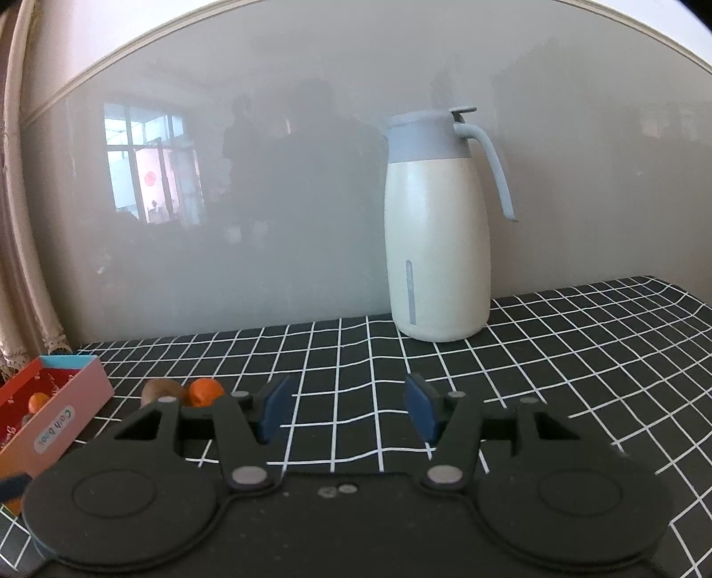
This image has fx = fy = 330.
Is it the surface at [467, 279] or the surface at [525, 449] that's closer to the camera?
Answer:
surface at [525, 449]
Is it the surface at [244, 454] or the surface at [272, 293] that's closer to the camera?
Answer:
surface at [244, 454]
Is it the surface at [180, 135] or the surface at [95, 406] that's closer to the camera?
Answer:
surface at [95, 406]
